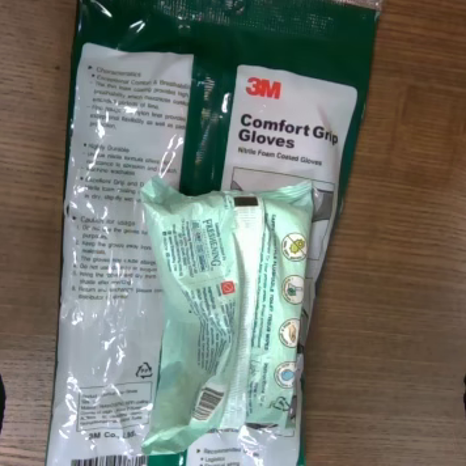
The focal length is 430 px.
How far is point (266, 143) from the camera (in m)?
0.200
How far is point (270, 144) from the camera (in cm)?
20.1
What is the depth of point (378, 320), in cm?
23.7
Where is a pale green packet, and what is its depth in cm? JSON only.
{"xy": [227, 234], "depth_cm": 18.0}
